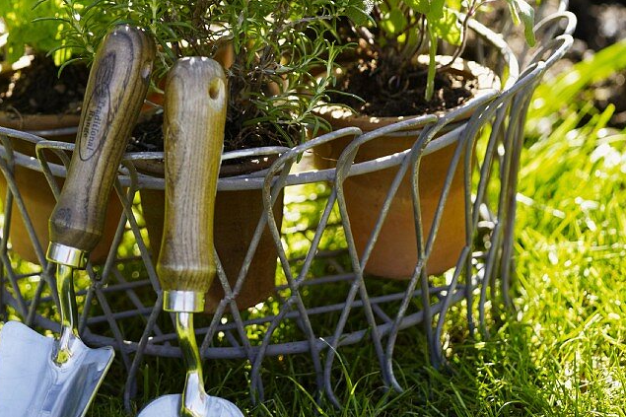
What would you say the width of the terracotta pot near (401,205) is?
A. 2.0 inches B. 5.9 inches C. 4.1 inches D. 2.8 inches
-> C
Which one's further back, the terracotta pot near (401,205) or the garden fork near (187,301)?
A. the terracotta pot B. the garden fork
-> A
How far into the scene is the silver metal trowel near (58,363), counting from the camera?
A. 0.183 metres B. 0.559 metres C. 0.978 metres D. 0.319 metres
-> C
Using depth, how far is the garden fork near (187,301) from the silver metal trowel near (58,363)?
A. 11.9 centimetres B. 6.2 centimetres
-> A
